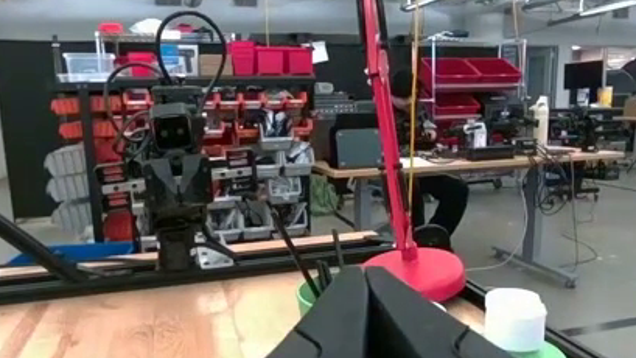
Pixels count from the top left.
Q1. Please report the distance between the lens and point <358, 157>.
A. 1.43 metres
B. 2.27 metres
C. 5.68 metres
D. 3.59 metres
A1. B

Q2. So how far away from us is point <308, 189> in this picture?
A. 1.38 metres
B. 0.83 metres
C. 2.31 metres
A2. C

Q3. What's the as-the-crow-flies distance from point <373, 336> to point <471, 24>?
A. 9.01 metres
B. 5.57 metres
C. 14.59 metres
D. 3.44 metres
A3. B

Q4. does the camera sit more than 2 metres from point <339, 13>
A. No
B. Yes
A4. B

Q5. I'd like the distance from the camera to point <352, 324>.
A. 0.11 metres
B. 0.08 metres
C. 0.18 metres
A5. B

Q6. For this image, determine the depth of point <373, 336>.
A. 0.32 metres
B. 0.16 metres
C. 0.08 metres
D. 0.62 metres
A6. C

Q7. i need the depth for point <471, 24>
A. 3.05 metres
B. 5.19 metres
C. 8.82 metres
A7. B

